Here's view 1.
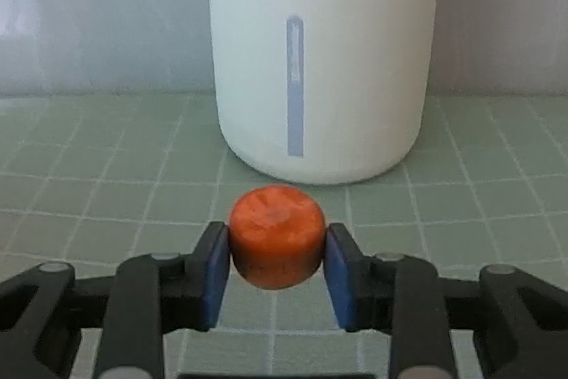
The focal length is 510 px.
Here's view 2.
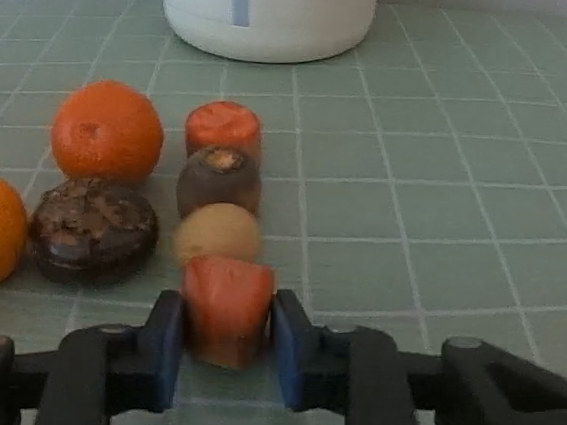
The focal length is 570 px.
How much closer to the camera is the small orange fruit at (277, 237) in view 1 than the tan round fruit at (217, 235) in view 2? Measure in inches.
1.8
